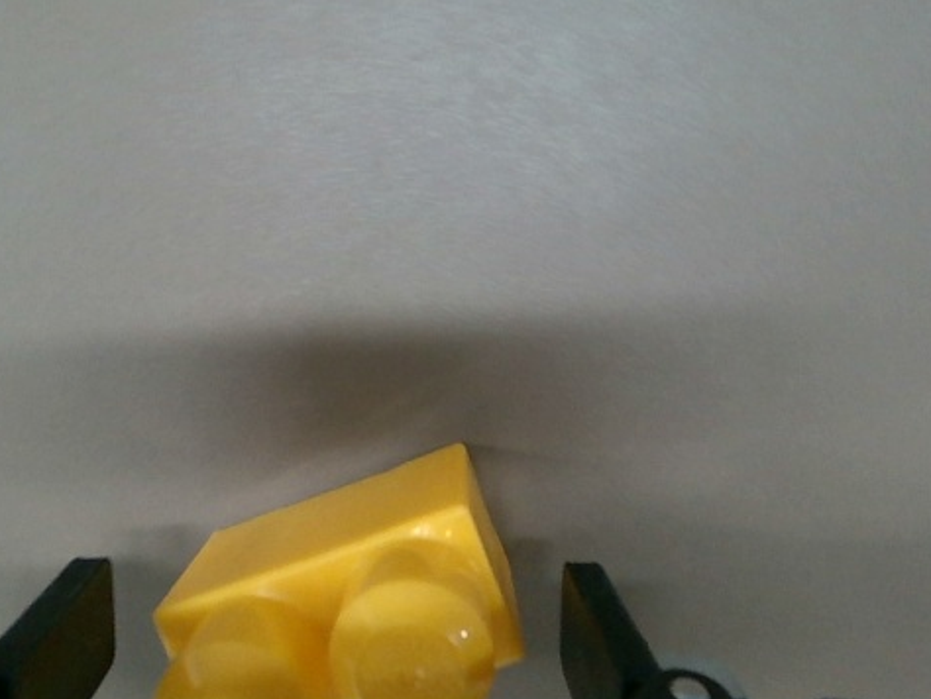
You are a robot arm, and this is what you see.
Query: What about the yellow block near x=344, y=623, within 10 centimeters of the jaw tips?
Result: yes
